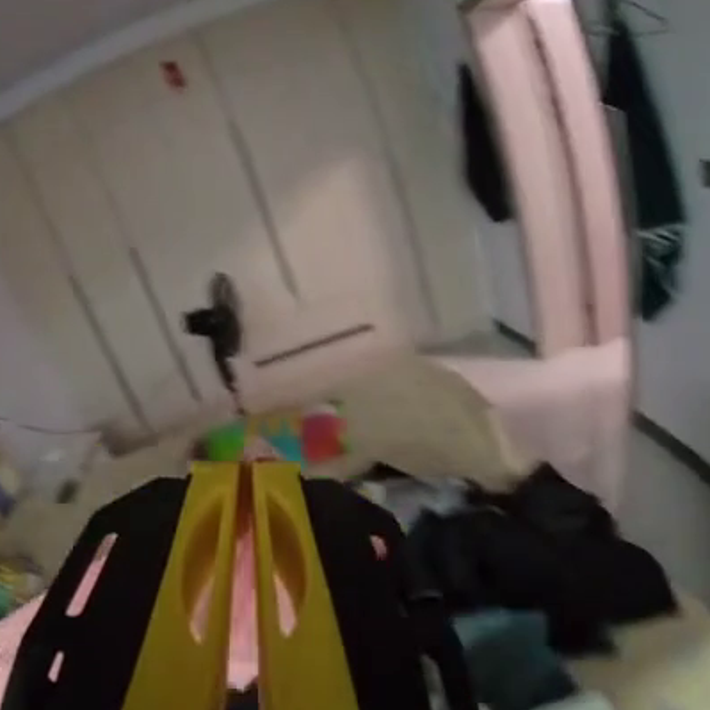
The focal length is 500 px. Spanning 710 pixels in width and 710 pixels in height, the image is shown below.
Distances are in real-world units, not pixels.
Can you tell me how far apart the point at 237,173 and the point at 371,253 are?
3.452 ft

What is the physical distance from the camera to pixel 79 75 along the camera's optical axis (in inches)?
114.19

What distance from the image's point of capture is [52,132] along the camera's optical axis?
2.953 meters

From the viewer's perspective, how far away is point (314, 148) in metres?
3.311

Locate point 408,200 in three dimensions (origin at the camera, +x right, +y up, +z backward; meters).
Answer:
(0.386, 1.072, -3.488)

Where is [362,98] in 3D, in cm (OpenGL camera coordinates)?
(10.3, 173.2, -326.5)

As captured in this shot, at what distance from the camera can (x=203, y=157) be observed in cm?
320.5

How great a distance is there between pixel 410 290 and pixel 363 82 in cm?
146.5

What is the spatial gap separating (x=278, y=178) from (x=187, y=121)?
720 mm

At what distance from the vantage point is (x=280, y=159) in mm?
3295

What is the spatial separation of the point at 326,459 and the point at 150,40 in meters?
3.086

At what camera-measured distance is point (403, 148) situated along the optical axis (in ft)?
11.130

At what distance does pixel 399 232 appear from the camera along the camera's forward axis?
3539 mm

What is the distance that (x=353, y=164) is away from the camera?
338.1cm

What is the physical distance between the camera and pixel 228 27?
3.002 m

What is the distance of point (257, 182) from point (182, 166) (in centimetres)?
51.2

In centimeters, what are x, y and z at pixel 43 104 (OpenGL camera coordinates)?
(-202.3, 187.1, -289.7)
